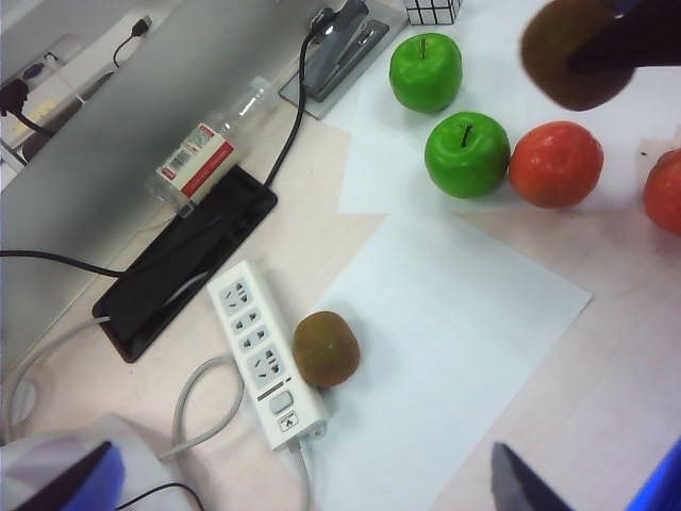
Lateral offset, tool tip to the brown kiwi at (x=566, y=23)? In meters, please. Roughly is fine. Just about 0.13 m to the right.
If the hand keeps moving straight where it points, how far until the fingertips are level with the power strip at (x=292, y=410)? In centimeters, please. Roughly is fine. 25 cm more.
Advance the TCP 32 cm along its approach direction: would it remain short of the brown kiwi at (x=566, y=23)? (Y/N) N
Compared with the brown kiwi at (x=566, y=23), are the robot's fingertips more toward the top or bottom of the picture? The robot's fingertips are closer to the bottom edge than the brown kiwi at (x=566, y=23).
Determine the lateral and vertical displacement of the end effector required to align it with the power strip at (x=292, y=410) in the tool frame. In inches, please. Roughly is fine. It's 2 in to the left and 10 in down in the gripper's frame.
